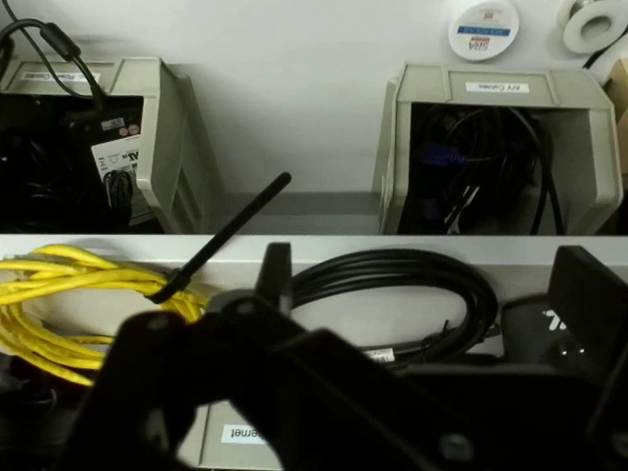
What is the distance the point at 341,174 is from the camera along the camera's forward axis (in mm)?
676

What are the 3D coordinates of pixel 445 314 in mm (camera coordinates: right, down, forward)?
(85, 51, 308)

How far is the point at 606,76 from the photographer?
0.506 meters

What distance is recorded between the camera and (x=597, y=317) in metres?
0.131

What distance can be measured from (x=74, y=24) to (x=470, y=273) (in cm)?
48.0

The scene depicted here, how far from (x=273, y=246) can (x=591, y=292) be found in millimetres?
94

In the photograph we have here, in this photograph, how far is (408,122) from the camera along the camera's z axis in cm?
45.3

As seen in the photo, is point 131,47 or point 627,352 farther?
point 131,47

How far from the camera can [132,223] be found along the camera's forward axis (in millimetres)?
505

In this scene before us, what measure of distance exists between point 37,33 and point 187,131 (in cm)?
16.8

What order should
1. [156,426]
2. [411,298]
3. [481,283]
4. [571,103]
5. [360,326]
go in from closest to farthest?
[156,426] < [481,283] < [411,298] < [360,326] < [571,103]

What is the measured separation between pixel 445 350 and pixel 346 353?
247 mm

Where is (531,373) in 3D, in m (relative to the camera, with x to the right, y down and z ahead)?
(0.043, 0.028, 0.094)

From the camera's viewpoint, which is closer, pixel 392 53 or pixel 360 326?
pixel 360 326

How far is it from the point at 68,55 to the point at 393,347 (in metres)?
0.384

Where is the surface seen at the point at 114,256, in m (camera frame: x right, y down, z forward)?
(-0.110, 0.011, 0.270)

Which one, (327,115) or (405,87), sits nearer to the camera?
(405,87)

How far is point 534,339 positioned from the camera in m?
0.275

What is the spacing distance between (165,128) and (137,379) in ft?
1.424

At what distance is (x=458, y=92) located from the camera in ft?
1.488

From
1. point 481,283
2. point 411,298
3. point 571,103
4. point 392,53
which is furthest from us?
point 392,53

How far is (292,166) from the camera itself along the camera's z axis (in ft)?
2.199

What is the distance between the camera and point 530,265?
0.820 ft
